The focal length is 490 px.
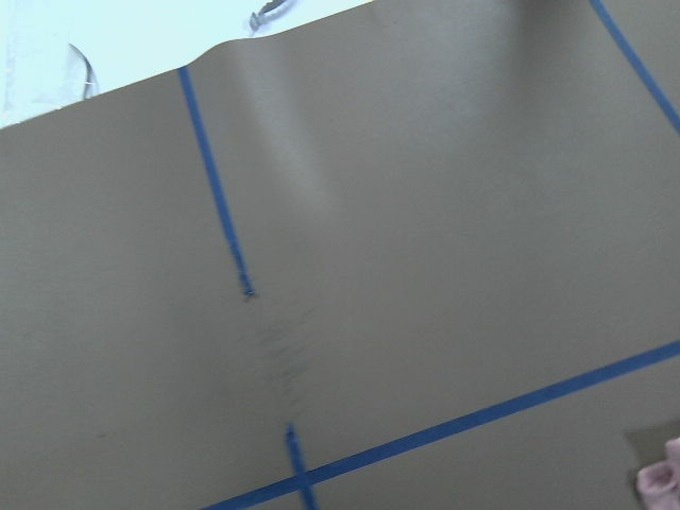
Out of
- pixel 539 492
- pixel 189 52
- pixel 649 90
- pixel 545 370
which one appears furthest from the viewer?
pixel 189 52

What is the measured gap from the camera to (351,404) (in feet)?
1.237

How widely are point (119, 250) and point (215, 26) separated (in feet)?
1.164

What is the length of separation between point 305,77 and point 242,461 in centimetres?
34.6

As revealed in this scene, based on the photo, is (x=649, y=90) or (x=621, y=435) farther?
(x=649, y=90)

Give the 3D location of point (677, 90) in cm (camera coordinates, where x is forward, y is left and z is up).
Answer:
(43.0, -29.5, 14.6)

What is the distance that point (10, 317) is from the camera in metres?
0.430

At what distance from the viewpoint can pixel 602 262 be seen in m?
0.390

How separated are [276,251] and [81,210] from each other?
19.1cm

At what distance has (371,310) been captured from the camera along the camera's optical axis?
0.398 m

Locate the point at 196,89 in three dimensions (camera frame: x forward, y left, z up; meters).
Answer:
(0.483, 0.141, 0.165)

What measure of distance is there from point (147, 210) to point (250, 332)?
0.496ft

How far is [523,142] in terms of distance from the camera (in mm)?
430

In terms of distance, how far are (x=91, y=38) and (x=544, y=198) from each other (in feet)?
1.981

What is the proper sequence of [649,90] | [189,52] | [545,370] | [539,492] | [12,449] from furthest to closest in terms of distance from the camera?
[189,52] > [649,90] > [12,449] > [545,370] > [539,492]

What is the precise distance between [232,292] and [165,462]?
0.459 feet

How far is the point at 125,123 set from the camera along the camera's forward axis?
0.480 metres

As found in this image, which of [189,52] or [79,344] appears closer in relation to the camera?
[79,344]

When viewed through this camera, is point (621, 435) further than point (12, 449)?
No

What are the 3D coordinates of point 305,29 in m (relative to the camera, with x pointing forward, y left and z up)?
(0.493, 0.035, 0.228)

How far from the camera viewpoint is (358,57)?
1.561ft

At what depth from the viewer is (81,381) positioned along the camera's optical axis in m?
0.405

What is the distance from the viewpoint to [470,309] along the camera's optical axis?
39.0cm
